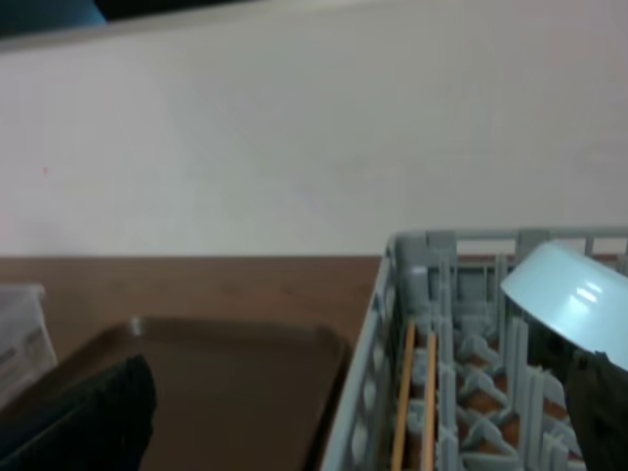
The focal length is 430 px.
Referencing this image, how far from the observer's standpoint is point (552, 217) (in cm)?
55.7

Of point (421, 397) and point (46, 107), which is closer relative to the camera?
point (421, 397)

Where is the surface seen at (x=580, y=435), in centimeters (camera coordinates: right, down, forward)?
(5.7, 4.3, 8.6)

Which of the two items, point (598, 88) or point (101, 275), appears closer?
point (598, 88)

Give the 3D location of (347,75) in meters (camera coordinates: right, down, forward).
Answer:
(0.046, -0.217, 0.571)

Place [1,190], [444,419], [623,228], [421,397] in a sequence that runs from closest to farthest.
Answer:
[444,419], [421,397], [623,228], [1,190]

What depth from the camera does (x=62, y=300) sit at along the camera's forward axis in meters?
0.655

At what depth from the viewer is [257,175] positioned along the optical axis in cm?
66.4

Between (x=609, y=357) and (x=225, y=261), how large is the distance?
57.3 centimetres

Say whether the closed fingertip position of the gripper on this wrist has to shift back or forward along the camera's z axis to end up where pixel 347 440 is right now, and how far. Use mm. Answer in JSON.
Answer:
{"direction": "forward", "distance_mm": 121}

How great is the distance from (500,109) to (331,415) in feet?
1.393

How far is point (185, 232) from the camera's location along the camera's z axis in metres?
0.743

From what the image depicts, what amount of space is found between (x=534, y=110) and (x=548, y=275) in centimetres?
33.4

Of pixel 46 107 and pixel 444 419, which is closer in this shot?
pixel 444 419

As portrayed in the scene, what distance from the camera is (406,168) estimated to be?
0.592 metres

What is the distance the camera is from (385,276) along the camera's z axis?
37.1 cm

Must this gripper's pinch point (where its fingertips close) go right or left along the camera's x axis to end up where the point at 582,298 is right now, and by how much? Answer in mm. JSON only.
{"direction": "right", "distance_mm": 158}

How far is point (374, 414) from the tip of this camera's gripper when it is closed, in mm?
201

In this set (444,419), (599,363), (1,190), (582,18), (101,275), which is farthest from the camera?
(1,190)

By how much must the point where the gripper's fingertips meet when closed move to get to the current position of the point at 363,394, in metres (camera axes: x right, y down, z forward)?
(0.022, 0.061, 0.159)

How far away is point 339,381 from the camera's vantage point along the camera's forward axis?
397 millimetres

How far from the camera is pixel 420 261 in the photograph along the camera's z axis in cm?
46.0

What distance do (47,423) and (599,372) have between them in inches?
3.85

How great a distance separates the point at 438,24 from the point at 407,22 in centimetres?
3.9

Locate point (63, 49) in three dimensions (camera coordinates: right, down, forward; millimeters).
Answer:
(-385, -289, 685)

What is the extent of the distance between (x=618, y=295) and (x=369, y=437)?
0.174 meters

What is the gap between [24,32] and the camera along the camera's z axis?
2.452 feet
